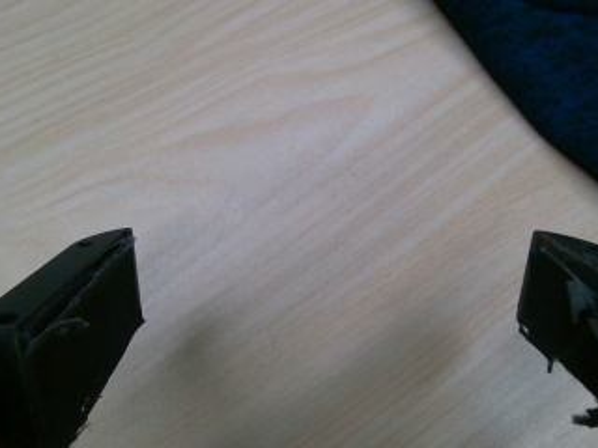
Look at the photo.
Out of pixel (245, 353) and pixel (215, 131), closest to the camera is pixel (245, 353).
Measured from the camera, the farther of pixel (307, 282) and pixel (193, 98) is pixel (193, 98).
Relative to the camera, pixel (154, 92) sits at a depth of 0.15 meters.
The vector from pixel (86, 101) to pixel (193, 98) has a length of 0.04 meters.
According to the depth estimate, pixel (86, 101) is 0.14 meters from the camera.
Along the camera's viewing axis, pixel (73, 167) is 0.13 meters out.
